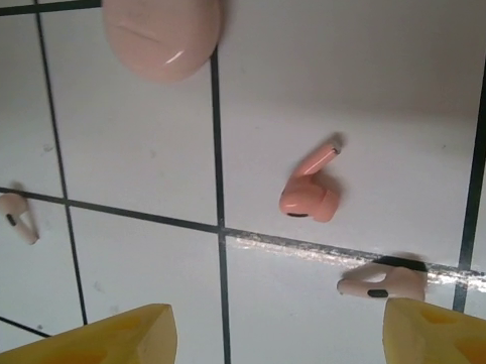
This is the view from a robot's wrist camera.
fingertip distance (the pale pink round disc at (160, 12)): 113 millimeters.
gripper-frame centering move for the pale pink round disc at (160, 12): 41 millimeters left, 61 millimeters up.
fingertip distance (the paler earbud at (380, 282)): 68 millimeters.
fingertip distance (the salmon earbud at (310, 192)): 63 millimeters.
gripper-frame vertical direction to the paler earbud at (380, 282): Down.
